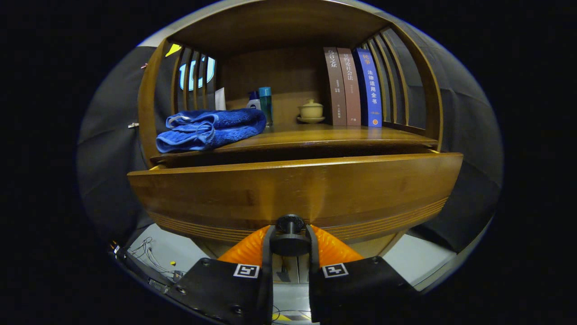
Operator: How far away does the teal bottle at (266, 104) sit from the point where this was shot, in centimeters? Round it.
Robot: 39
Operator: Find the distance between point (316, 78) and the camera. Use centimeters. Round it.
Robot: 41
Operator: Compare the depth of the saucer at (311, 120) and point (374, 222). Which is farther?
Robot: saucer at (311, 120)
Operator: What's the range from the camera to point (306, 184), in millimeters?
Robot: 120
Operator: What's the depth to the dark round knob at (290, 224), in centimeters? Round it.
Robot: 13
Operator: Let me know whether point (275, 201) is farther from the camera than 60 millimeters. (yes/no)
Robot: yes
